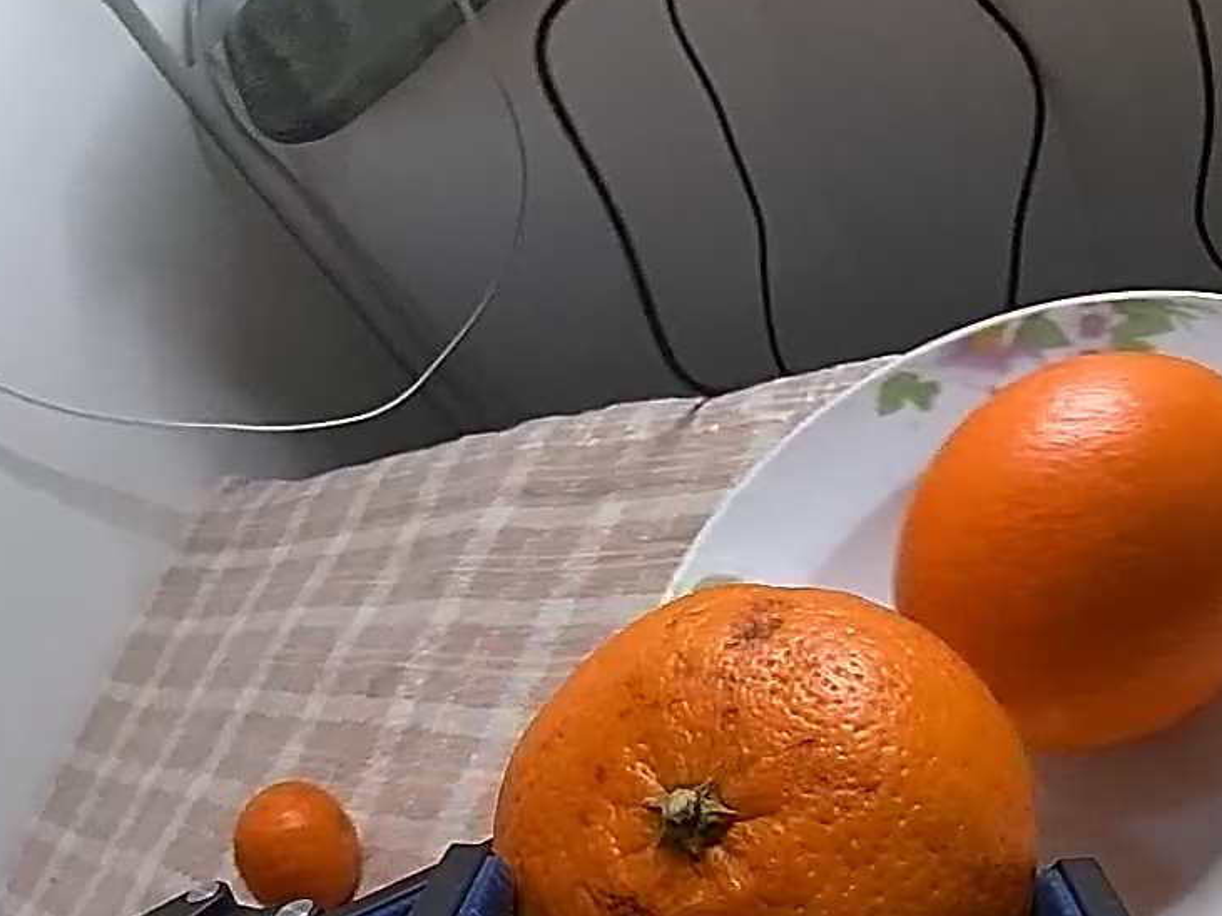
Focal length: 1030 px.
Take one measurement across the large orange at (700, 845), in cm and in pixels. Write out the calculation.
True span ≈ 6.4 cm
Edge pixels: (495, 847), (1033, 843)
Span in the image = √((1033 - 495)² + (847 - 843)²) = 538 px
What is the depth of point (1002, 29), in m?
0.333
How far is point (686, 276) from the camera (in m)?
0.486
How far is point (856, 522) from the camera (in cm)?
23.7
